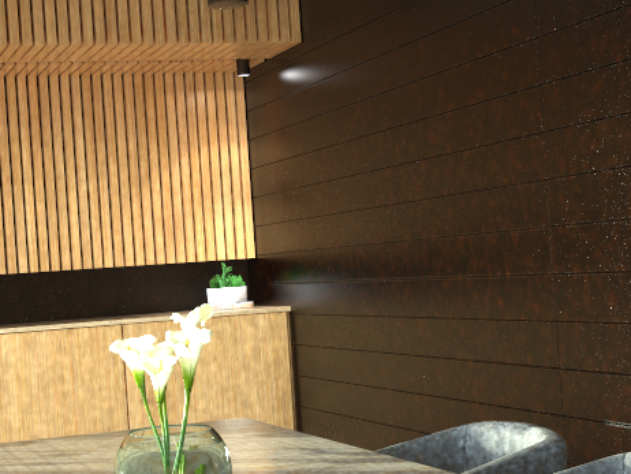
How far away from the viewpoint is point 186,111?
9.15m

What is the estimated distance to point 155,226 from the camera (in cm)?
897

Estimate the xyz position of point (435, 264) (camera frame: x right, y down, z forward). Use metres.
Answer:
(0.65, 0.15, 6.80)

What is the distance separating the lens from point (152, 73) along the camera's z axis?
8.97 meters

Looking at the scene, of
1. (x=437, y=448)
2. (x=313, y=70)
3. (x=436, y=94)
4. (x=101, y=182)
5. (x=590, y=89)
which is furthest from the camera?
(x=101, y=182)

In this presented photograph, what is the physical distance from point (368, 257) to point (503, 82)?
1.79 metres

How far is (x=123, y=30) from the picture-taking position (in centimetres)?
777

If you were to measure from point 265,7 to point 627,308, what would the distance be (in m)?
3.77

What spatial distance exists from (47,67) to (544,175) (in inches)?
157

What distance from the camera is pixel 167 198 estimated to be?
29.6ft

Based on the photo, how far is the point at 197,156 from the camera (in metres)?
9.13

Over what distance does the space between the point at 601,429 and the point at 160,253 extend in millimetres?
4274

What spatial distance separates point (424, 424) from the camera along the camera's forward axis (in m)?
7.00

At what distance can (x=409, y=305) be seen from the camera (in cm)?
709

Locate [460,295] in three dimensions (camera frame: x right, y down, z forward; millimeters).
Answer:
(762, 313, 6561)

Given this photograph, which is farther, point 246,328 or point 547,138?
point 246,328

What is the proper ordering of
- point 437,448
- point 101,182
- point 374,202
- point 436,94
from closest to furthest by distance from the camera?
point 437,448 → point 436,94 → point 374,202 → point 101,182

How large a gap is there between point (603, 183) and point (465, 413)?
66.7 inches

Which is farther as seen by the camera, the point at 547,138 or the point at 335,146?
the point at 335,146

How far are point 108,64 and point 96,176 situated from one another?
0.85m

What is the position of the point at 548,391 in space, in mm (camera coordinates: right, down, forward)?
(1089, 731, 5882)

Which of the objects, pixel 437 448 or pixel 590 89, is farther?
pixel 590 89

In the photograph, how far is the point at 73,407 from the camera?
8044 millimetres
